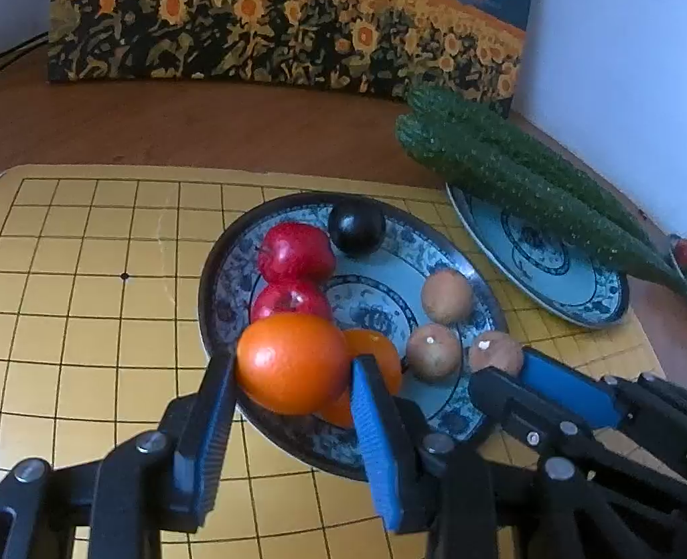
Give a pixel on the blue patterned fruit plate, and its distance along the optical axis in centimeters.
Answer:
(220, 291), 16.2 centimeters

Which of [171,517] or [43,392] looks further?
[43,392]

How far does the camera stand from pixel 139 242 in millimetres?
175

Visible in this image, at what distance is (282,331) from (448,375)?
8.6 cm

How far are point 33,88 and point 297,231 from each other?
264mm

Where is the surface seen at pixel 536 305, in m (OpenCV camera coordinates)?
(0.124, 0.018, 0.243)

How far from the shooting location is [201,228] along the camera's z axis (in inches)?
7.62

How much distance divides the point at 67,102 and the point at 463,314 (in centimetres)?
29.7

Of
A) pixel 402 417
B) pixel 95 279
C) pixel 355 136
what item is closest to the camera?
pixel 402 417

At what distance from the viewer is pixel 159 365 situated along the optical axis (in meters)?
0.144

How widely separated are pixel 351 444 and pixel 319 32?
1.053 feet

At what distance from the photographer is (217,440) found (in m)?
0.084

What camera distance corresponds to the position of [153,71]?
27.0 centimetres

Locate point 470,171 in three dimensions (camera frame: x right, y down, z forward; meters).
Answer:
(0.079, -0.064, 0.235)

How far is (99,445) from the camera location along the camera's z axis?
116 mm

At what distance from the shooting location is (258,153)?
0.832ft

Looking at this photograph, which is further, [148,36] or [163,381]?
[148,36]

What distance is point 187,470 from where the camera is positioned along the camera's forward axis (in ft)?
0.229
